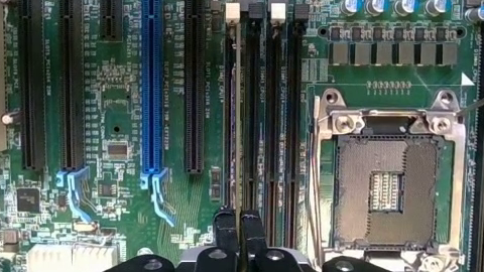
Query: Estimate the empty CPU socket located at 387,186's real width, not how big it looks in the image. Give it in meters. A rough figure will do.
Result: 0.05
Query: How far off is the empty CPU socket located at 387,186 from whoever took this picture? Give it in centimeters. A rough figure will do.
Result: 20
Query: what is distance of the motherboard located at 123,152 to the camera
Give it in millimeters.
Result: 203
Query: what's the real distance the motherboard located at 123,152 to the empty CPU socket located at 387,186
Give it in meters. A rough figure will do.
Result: 0.13
